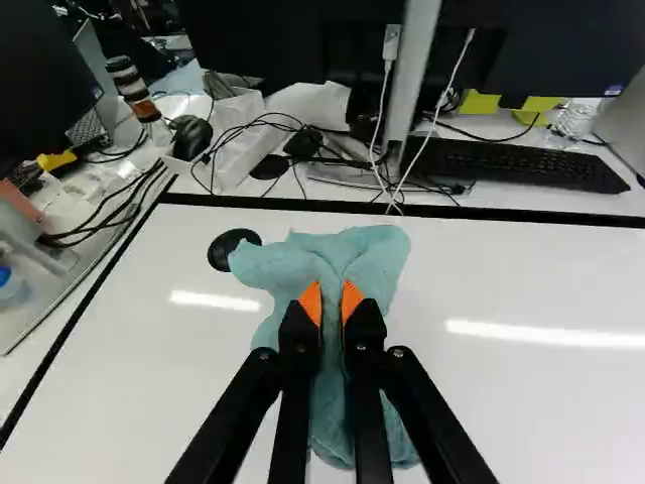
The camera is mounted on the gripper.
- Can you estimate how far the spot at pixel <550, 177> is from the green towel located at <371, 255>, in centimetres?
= 50.4
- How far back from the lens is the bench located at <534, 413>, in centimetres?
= 26.2
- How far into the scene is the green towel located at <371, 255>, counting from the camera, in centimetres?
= 17.1
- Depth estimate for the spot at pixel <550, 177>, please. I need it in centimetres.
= 45.3
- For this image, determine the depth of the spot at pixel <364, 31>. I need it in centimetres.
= 37.8
